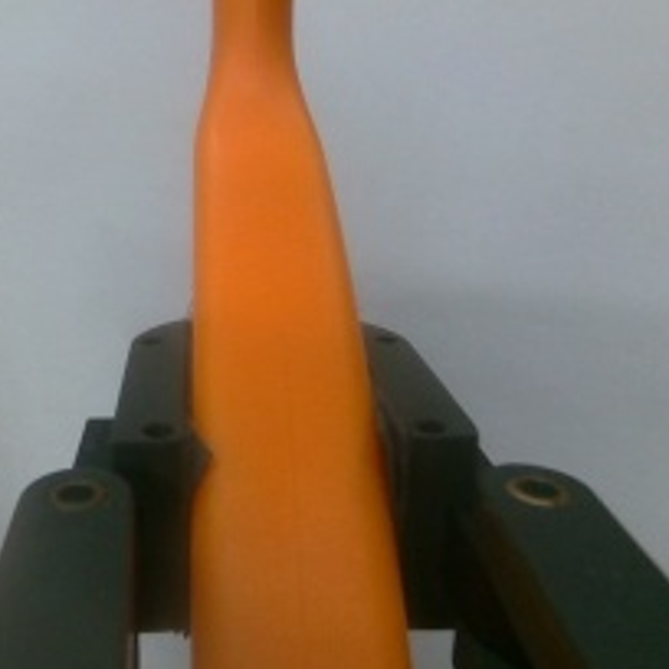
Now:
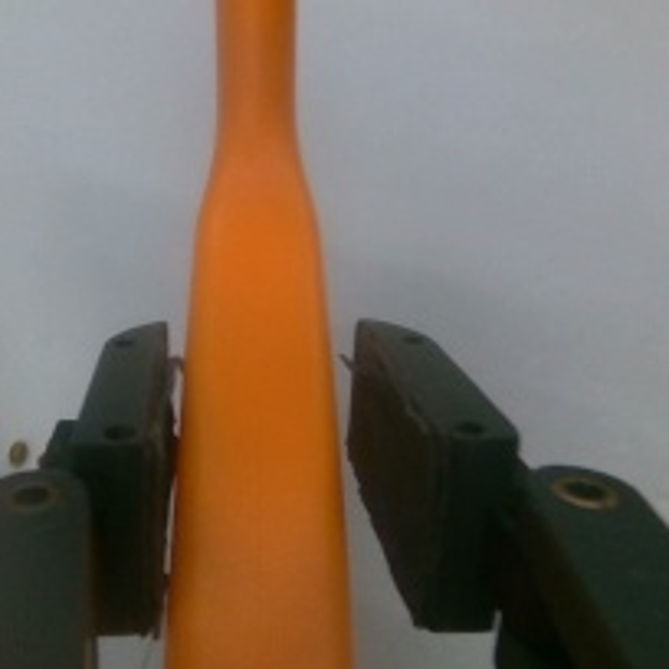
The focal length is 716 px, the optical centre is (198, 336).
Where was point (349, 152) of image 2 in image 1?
[115, 107]
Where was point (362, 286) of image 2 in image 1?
[102, 198]
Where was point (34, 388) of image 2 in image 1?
out of view
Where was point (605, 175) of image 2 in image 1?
[314, 90]
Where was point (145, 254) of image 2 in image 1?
out of view
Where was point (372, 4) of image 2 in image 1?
out of view
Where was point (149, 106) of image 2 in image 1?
out of view
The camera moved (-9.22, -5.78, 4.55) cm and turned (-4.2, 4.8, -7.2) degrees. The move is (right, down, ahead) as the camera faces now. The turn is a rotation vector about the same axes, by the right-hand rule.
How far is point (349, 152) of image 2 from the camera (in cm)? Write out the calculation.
In image 1: (115, 107)
Lens distortion: small
Without the rotation = (115, 107) rotated by (4.2, -4.8, 7.2) degrees = (85, 32)
Shift in x = 85 − 349 = -264 px
Pixels from centre = 85 − 198 = -113 px
Depth = (focal length × move right − pixels from centre × move ahead) ÷ shift = (716 × (-9.22) − (-113) × 4.55) ÷ (-264) = (-6601.52 − (-514.15)) ÷ (-264) = -6087.37 ÷ (-264) = 23.1 cm
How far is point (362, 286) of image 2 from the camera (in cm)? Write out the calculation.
In image 1: (102, 198)
Lens distortion: small
Without the rotation = (102, 198) rotated by (4.2, -4.8, 7.2) degrees = (60, 125)
Shift in x = 60 − 362 = -302 px
Pixels from centre = 60 − 198 = -138 px
Depth = (focal length × move right − pixels from centre × move ahead) ÷ shift = (716 × (-9.22) − (-138) × 4.55) ÷ (-302) = (-6601.52 − (-627.9)) ÷ (-302) = -5973.62 ÷ (-302) = 19.8 cm
